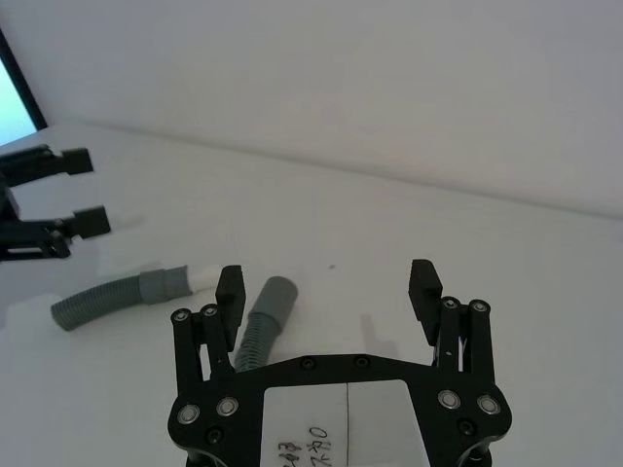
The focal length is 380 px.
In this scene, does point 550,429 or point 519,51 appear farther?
point 519,51

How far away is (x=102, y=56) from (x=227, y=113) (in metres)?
0.21

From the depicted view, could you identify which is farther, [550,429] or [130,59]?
[130,59]

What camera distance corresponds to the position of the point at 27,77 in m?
0.66

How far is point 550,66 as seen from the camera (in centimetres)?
35.3

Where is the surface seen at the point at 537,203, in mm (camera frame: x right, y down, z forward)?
(260, -34, 440)

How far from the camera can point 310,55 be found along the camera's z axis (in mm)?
439

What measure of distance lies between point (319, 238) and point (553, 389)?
0.788 feet

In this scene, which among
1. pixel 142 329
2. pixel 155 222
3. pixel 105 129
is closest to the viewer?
pixel 142 329

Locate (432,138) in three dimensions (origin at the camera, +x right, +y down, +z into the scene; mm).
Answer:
(138, -110, 442)

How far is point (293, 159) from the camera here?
0.54 metres

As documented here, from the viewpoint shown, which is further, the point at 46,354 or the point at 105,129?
the point at 105,129

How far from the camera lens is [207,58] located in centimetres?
49.7

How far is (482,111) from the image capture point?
401mm

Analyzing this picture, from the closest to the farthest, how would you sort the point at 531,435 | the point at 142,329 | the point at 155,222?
the point at 531,435, the point at 142,329, the point at 155,222

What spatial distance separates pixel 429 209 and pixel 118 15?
471 millimetres

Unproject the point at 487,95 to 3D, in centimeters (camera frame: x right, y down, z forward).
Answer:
(17.9, -14.2, 39.0)

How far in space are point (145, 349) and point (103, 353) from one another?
35mm

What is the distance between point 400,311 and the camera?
1.091ft

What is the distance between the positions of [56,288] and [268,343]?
235 mm

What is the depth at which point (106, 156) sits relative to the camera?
0.57m

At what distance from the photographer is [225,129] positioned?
0.56m

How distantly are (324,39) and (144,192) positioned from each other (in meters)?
0.29
